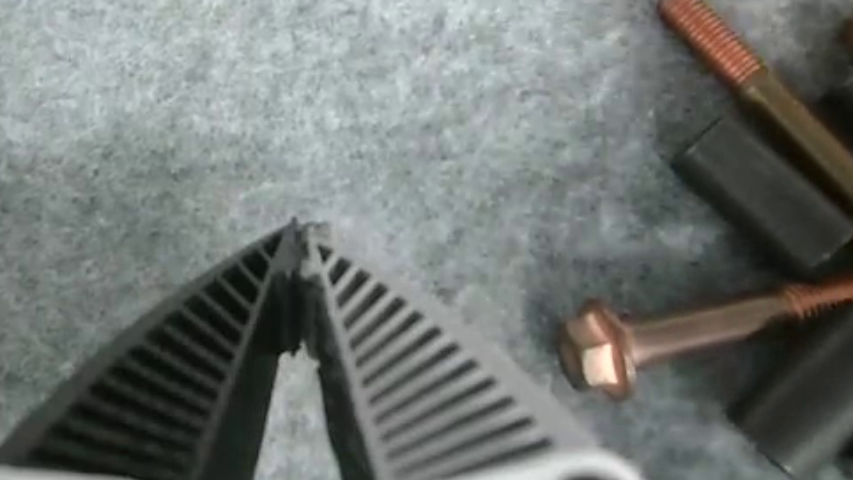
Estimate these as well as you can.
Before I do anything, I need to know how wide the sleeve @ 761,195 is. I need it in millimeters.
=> About 16 millimeters.
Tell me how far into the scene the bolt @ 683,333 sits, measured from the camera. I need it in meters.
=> About 0.162 meters.
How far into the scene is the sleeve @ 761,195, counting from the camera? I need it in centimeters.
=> About 16.7 centimeters.
